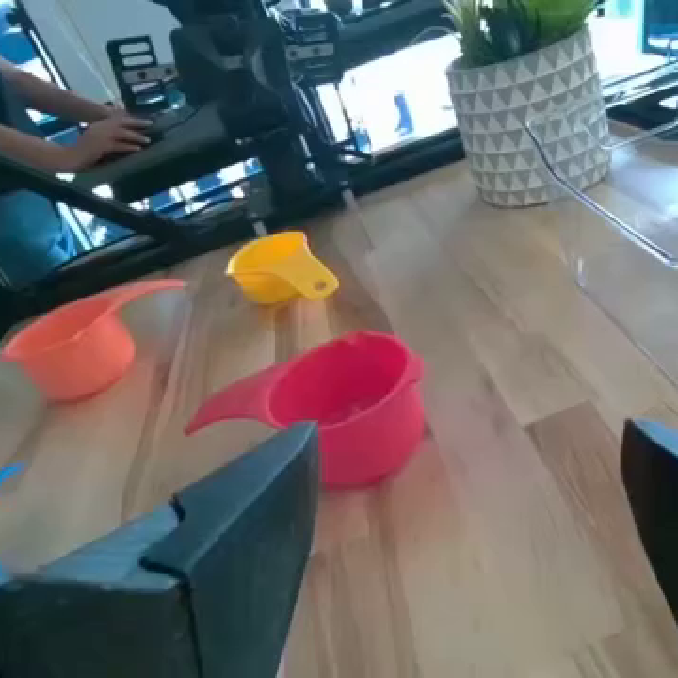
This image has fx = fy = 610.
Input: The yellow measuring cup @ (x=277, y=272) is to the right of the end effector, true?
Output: no
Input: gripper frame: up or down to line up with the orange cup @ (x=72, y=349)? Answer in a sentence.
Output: It's down in the gripper's frame.
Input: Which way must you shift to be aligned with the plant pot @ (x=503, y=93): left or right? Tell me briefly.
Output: Right.
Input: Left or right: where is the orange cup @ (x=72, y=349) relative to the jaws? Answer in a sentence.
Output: The answer is left.
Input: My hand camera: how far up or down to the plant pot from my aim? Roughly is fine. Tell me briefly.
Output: 7 cm up.
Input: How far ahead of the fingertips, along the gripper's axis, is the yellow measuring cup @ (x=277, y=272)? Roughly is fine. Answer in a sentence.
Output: It's 37 cm.
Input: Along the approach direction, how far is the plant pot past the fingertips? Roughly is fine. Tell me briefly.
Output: Roughly 44 cm ahead of the tips.
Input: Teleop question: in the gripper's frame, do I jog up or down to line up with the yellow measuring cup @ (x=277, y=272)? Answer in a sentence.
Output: Go down.
